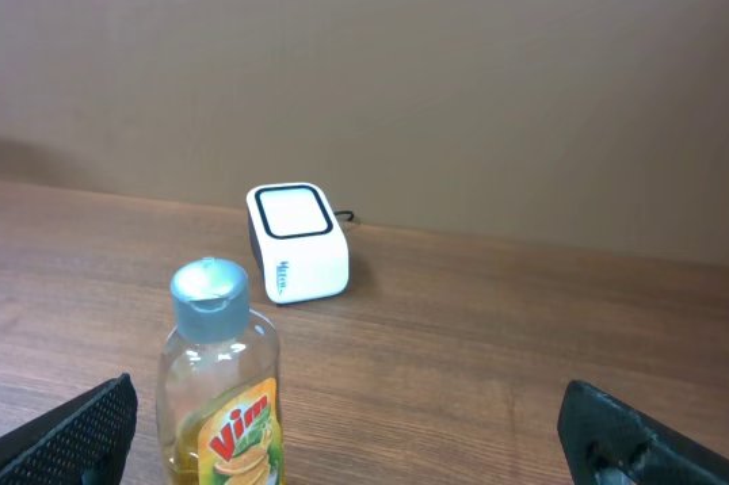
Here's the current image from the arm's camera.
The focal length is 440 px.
What advance is still needed to bring the fingertips level with the bottle? No need to be exact.
Answer: around 3 inches
How big is the sideways gap from the hand to the bottle, and which way? No need to be exact.
Answer: left: 2 inches
